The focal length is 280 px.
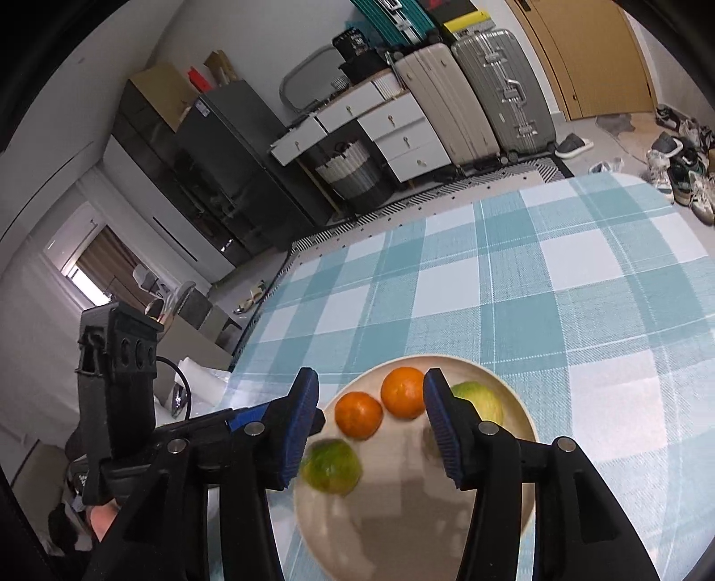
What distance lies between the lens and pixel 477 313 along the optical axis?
0.26 m

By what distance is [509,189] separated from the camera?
1.12 metres

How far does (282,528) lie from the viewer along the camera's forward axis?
0.21m

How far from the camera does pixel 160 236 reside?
2.86 metres

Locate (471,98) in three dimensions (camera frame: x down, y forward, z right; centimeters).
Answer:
(-109.9, 104.7, 52.9)

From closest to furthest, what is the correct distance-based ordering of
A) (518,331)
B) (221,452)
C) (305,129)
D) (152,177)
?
(221,452) → (518,331) → (305,129) → (152,177)

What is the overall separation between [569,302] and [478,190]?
4.167 ft

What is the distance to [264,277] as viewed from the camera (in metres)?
2.39

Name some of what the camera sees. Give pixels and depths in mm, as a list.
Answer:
- oranges (359, 413): 218 mm

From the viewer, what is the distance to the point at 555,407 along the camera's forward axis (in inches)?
6.35

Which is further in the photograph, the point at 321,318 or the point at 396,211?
the point at 396,211

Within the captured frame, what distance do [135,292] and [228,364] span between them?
3762mm

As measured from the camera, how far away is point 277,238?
8.012 ft

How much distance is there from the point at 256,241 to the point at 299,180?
104.8 centimetres

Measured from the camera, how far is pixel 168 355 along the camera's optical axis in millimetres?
1070

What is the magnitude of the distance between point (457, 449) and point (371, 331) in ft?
0.84

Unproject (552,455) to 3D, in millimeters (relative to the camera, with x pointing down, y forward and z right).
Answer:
(46, 63, 57)

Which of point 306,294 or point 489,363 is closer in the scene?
point 489,363
